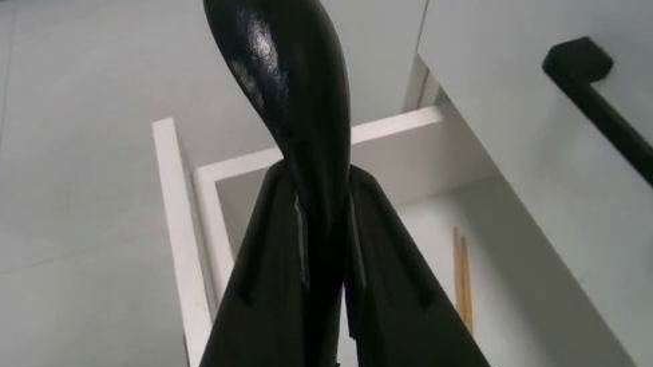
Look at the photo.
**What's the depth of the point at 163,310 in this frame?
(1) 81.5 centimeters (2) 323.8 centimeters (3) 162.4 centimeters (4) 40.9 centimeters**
1

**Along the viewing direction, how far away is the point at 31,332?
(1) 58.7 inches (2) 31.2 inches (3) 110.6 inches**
2

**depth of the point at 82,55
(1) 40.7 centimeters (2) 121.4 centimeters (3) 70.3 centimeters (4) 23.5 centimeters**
2

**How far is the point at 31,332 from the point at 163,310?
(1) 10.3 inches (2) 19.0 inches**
1

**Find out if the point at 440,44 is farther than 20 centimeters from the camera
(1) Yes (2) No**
1

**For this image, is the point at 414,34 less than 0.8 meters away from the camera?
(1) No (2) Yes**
2

